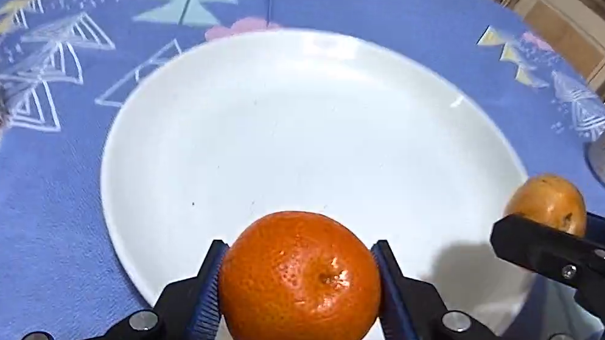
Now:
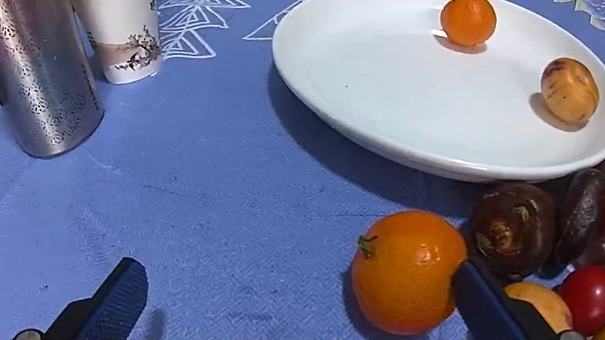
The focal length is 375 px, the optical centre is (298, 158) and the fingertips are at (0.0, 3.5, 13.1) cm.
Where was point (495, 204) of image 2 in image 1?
out of view
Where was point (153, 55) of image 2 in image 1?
out of view
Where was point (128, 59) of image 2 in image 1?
out of view
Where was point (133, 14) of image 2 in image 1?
out of view
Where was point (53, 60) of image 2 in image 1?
out of view
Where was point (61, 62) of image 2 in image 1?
out of view
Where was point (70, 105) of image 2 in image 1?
out of view
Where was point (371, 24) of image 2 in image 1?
[244, 93]
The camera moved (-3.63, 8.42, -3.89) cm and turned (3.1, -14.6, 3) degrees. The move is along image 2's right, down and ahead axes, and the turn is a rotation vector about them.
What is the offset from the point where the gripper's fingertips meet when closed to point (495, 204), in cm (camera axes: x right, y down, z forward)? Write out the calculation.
Same point in image 1: out of view, so can't triangulate
Estimated depth ≈ 14.1 cm
Right of the camera ≈ 8.2 cm
Down from the camera ≈ 1.9 cm
Offset = (right, down, depth) - fingertips = (8.2, 1.9, 14.1) - (0.0, 3.5, 13.1) = (8.2, -1.6, 1.0) cm
Between the fingers? no
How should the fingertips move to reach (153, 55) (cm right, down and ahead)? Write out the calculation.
Same point in image 1: out of view, so can't triangulate
Estimated depth ≈ 27.6 cm
Right of the camera ≈ -11.6 cm
Down from the camera ≈ -8.3 cm
Offset = (right, down, depth) - fingertips = (-11.6, -8.3, 27.6) - (0.0, 3.5, 13.1) = (-11.6, -11.8, 14.5) cm
Between the fingers? no
